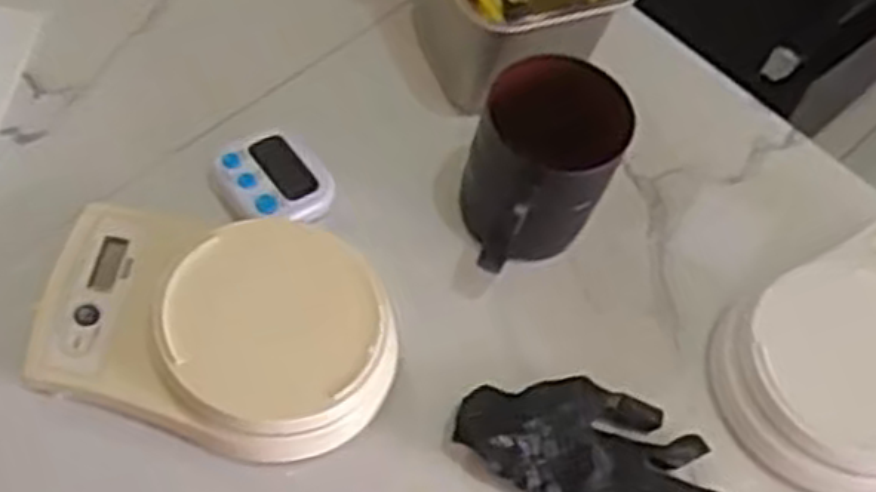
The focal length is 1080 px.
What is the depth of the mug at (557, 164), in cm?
64.1
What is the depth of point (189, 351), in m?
0.589
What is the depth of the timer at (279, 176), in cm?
66.7
